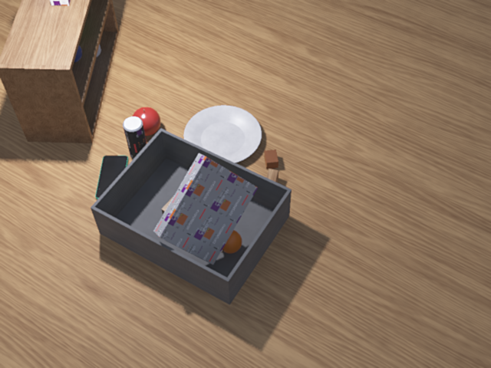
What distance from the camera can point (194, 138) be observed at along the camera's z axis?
1.899 meters

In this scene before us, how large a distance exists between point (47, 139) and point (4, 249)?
36.2 centimetres

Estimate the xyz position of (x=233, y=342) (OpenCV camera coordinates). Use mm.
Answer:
(-28, 370, 1543)

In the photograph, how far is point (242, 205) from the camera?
1.605 meters

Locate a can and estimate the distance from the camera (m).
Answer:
[134,135], 1.773 m

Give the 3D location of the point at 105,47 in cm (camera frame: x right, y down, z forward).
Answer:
(-45.0, -43.8, 212.4)

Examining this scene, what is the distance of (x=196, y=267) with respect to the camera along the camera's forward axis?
5.061ft

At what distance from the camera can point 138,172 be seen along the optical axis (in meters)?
1.757

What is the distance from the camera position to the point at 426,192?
1789 mm

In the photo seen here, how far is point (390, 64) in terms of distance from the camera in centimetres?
208.5

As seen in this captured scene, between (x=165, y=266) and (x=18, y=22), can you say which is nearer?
(x=165, y=266)

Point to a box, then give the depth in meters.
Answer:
(205, 209), 1.571 meters

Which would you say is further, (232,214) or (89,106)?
(89,106)

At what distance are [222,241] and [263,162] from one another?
1.110ft

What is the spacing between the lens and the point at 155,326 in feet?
5.146

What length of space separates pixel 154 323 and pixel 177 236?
0.708ft

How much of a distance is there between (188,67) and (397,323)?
3.357 feet

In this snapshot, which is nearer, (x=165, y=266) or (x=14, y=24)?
(x=165, y=266)

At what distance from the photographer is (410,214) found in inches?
68.86
